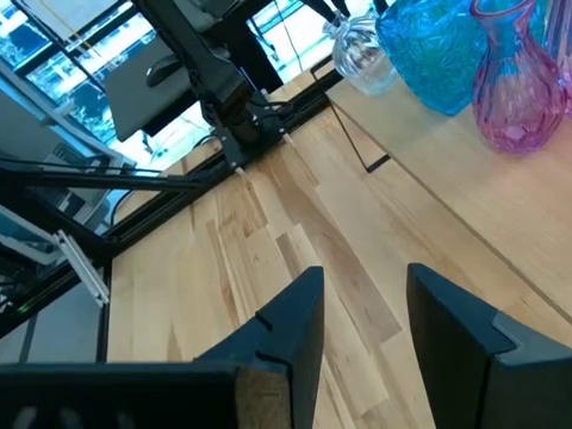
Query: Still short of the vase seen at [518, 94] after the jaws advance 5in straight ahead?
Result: Yes.
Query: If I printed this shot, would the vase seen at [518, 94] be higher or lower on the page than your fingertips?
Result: Higher.
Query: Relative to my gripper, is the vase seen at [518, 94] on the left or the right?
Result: Right.
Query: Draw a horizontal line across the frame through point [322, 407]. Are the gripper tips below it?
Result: No.
